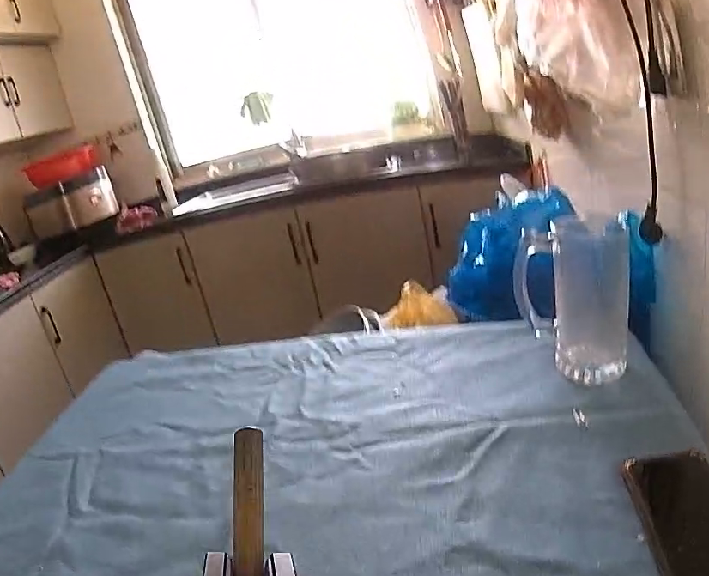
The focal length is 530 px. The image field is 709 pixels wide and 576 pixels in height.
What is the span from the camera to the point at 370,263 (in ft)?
5.220

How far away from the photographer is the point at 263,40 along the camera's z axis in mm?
1985

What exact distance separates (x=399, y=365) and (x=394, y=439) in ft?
0.445

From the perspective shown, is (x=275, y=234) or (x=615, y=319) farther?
(x=275, y=234)

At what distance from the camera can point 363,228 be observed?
1.559 meters

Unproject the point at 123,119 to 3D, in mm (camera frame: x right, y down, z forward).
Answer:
(-919, -768, 2025)

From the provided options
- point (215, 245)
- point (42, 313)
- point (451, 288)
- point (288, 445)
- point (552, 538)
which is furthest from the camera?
point (215, 245)

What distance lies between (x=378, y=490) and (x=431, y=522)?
0.181 feet

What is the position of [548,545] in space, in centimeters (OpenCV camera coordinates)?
(13.9, 16.0, 30.8)

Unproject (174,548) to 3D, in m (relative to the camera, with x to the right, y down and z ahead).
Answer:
(-0.133, 0.194, 0.343)

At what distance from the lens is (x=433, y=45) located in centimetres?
182.5

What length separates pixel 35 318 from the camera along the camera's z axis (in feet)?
4.310

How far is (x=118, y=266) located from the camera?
1.665 m

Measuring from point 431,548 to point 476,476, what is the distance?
0.082 metres

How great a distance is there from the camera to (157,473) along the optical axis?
0.438 meters

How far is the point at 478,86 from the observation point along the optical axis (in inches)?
70.20

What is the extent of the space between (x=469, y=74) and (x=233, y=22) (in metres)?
0.954

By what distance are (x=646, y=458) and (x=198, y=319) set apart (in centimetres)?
154.5

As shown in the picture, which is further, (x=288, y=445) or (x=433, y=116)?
(x=433, y=116)

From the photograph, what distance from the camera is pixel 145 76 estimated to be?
205.1 cm

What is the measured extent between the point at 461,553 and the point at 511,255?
1.856ft

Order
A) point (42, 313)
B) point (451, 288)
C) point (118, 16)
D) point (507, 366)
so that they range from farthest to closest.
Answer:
point (118, 16), point (42, 313), point (451, 288), point (507, 366)
